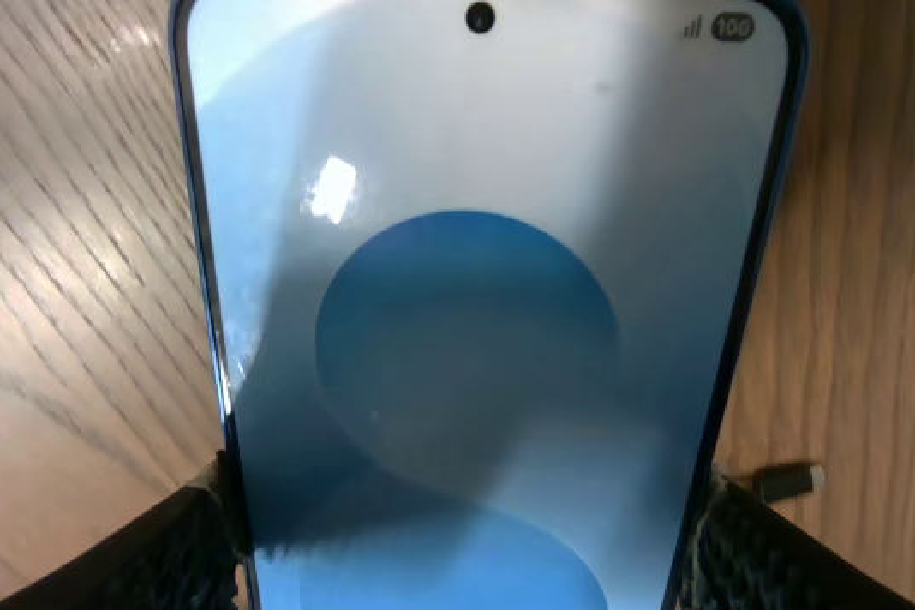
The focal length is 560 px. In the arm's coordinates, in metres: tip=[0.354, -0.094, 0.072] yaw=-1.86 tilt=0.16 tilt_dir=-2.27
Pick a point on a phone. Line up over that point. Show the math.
Phone: pixel (485, 170)
Spot straight below the gripper: (463, 505)
Error right in the image ≈ 0.003 m
Error up in the image ≈ 0.058 m
Image right, in the arm's axes = (cos(yaw), sin(yaw)) = (cos(-1.86), sin(-1.86)) = (-0.285, -0.958)
Image up, in the arm's axes = (-sin(yaw), cos(yaw)) = (0.958, -0.285)
Move = error right × image right + error up × image up = 0.003 × (-0.285, -0.958) + 0.058 × (0.958, -0.285) = (0.055, -0.019) m
New position = tip + move = (0.354, -0.094) + (0.055, -0.019) = (0.409, -0.113) m
Distance to move = √(0.055² + (-0.019)²) = 0.058 m
Lined up before moving (within 0.02 m)? 0.058 ≥ 0.02, so no
